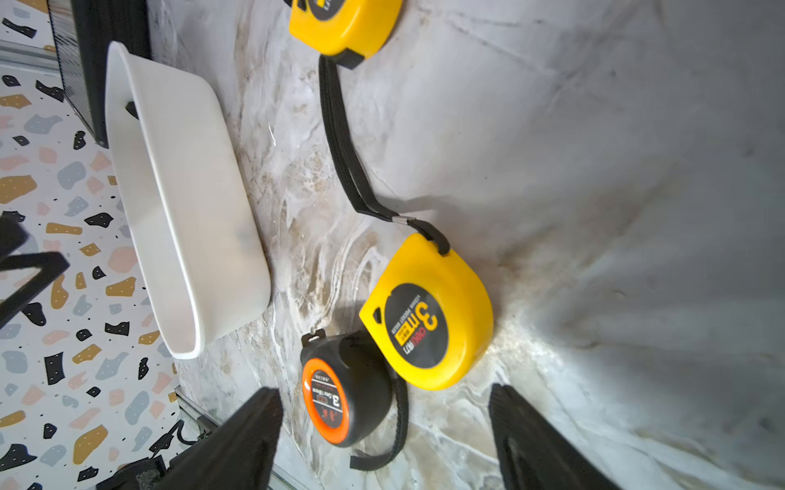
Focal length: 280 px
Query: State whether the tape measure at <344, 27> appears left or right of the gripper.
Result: left
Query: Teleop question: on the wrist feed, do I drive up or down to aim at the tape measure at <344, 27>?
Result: up
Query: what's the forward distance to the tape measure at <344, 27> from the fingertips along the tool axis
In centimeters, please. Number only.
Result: 7.7
